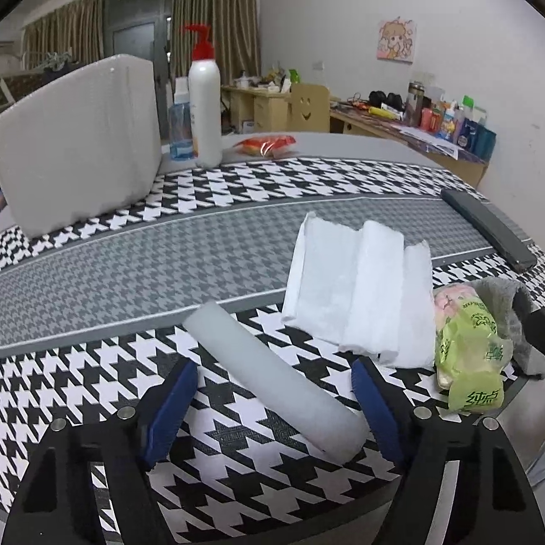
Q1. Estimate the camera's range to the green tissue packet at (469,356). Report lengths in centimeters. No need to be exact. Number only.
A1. 9

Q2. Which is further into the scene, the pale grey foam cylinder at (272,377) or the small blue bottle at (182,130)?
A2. small blue bottle

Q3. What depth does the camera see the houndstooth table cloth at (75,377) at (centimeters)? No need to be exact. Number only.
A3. 11

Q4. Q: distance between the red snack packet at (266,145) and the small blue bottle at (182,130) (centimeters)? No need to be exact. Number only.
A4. 12

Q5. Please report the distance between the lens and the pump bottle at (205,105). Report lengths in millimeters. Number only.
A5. 233

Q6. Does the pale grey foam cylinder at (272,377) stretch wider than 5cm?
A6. No

